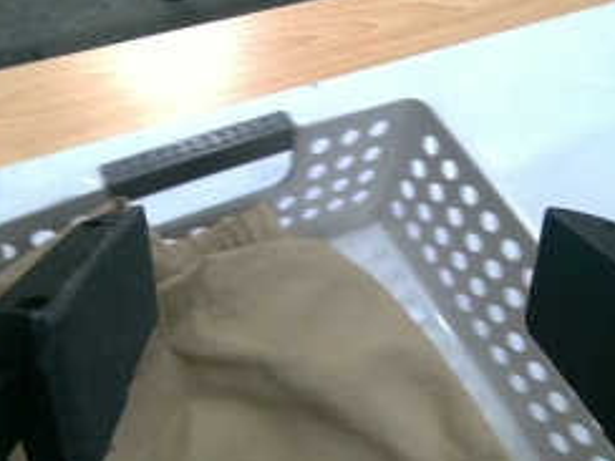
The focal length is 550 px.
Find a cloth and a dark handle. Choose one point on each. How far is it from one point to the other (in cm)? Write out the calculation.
Cloth: pixel (278, 409), depth ~ 19.3 cm
Dark handle: pixel (195, 149), depth ~ 20.8 cm
Offset across the image ~ 10.1 cm
Depth offset = 20.8 - 19.3 = 1.5 cm
Distance = sqrt(offset across the image**2 + depth offset**2) = sqrt(10.1**2 + 1.5**2) = 10.2 cm
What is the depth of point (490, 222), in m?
0.23
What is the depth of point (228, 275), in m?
0.19
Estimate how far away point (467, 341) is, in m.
0.27
